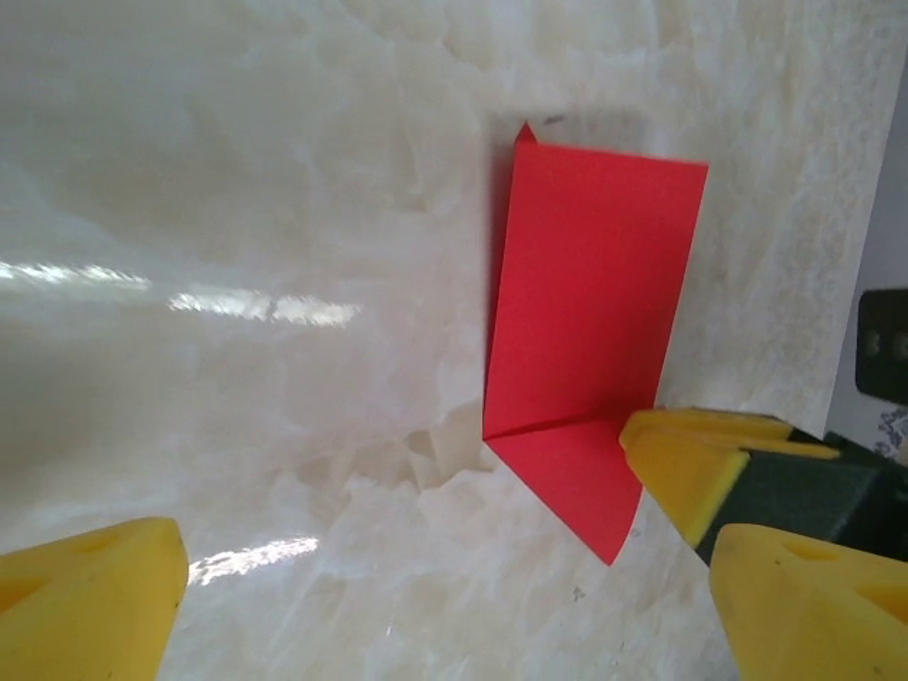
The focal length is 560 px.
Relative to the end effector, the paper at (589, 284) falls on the right.
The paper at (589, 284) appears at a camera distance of twenty centimetres.
